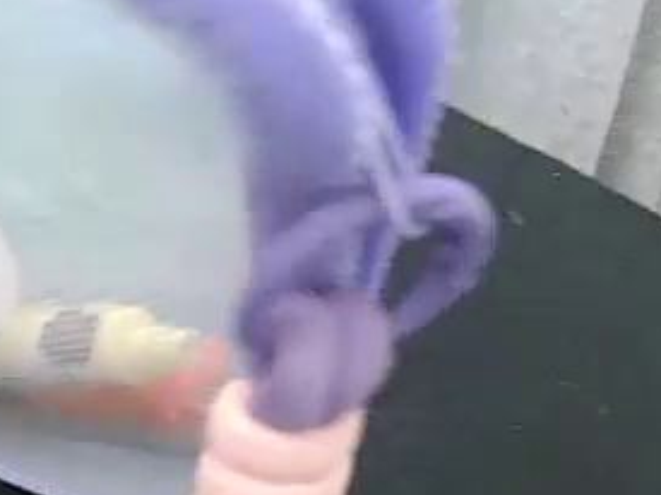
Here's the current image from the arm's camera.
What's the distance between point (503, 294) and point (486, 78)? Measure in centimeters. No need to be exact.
Best guess: 27 cm.

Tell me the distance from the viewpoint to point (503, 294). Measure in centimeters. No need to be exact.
Point (503, 294) sits about 36 cm away.

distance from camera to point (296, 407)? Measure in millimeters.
Maybe 113 mm.

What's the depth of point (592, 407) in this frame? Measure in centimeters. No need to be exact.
The camera is 33 cm from point (592, 407).

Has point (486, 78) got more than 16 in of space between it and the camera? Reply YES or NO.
YES

